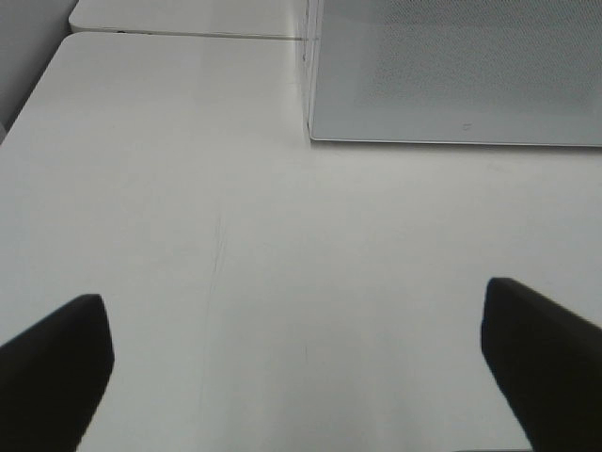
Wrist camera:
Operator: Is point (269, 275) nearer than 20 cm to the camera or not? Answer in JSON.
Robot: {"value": false}
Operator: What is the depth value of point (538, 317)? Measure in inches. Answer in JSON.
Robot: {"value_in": 3.8}
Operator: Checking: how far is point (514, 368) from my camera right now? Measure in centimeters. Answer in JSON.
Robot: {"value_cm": 10.8}
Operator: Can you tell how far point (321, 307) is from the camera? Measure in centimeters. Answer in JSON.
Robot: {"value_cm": 39.7}
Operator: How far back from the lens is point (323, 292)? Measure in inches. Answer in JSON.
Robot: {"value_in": 16.0}
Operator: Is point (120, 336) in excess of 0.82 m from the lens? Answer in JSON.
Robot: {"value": false}
